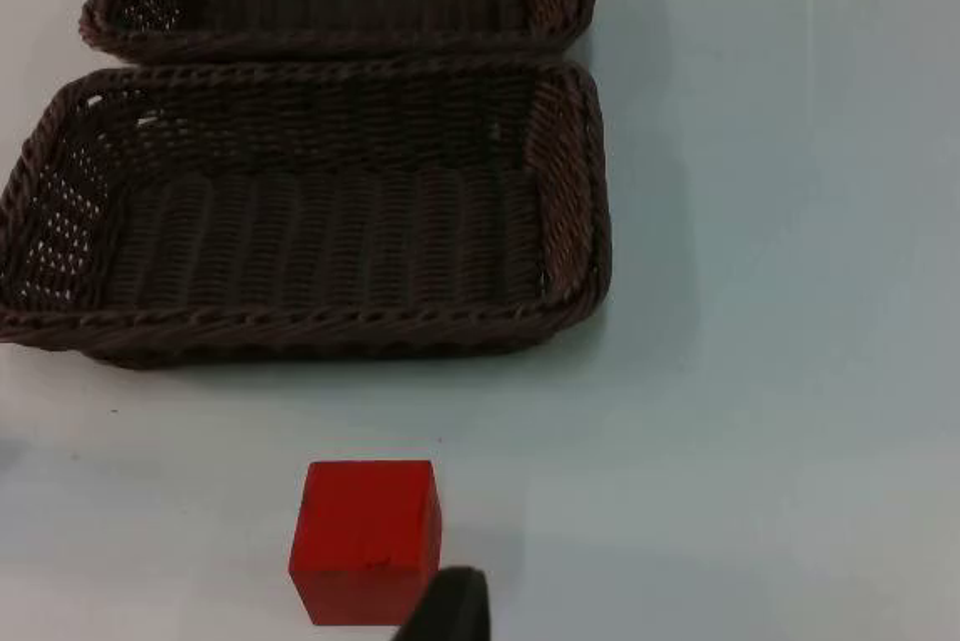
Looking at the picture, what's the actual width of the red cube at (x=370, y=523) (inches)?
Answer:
2.2 in or so.
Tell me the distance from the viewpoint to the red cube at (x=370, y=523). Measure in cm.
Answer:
It's roughly 38.7 cm from the lens.
